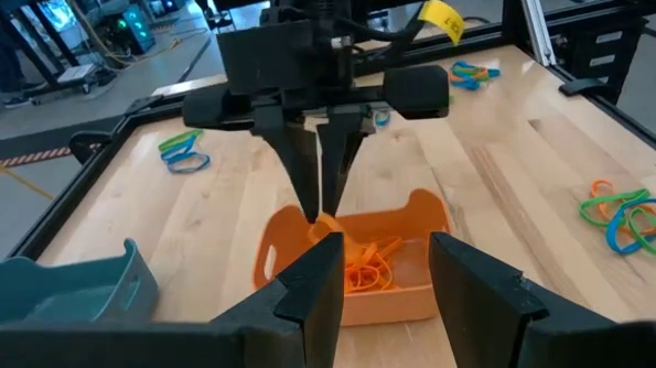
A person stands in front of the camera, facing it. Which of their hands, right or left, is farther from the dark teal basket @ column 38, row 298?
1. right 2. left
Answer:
2.
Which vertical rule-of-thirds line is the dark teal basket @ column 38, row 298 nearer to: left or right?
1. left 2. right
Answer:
1.
